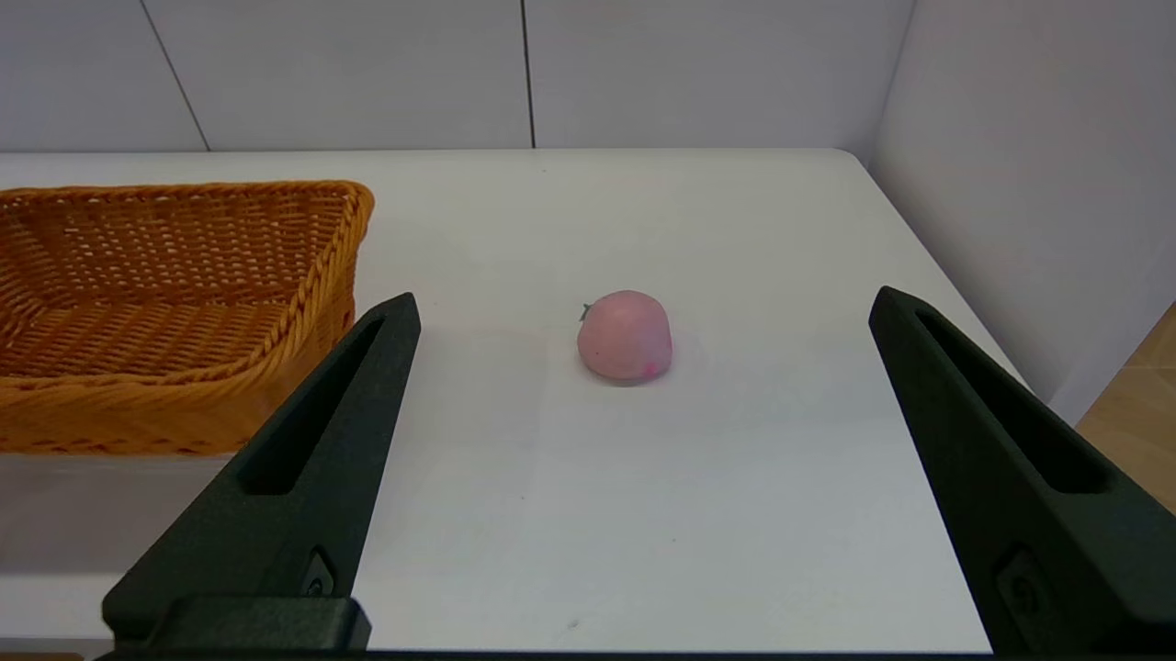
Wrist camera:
Output the position of the peach relative to the camera: x, y, z in inches, axes x right, y down, z forward. (0.9, 0.0, 15.0)
